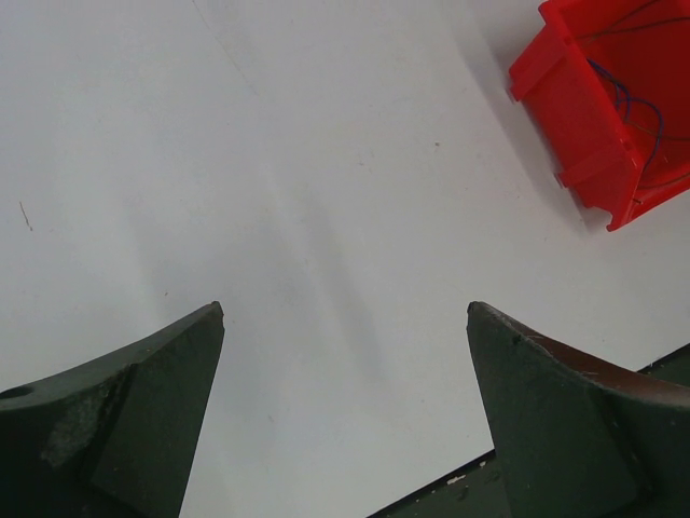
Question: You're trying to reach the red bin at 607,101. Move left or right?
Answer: Right

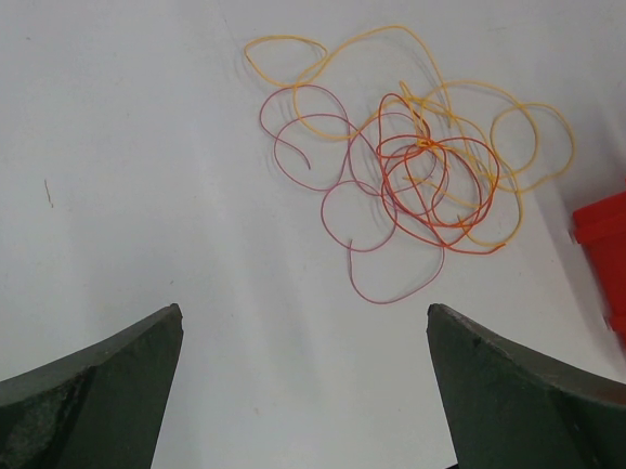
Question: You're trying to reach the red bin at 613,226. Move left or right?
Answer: Right

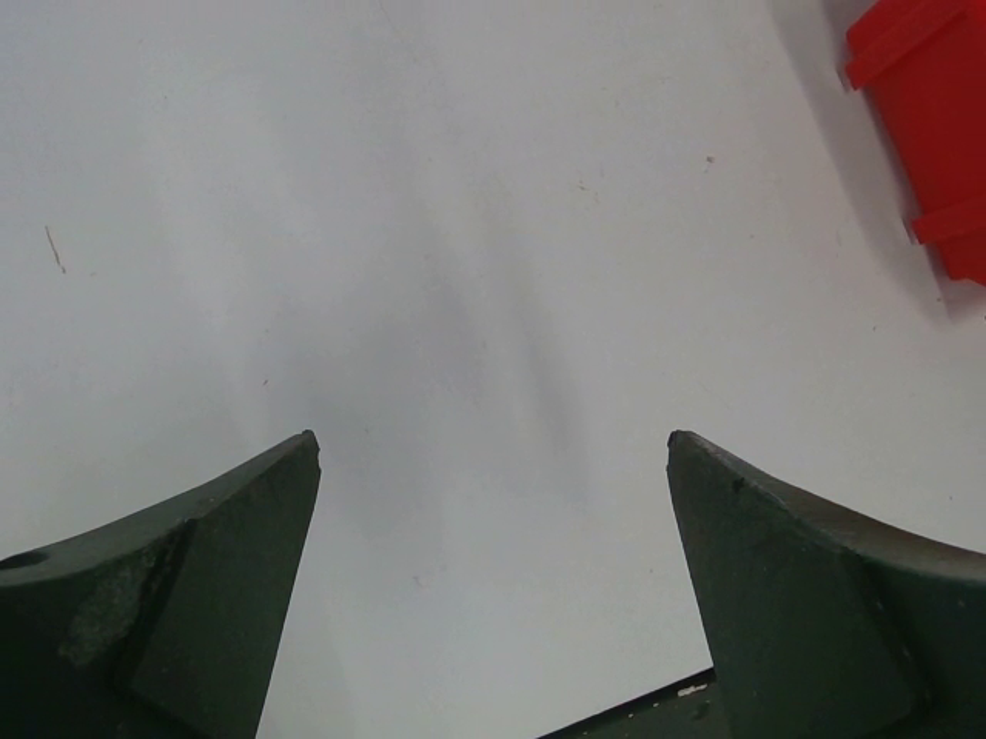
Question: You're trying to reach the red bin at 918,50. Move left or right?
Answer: Right

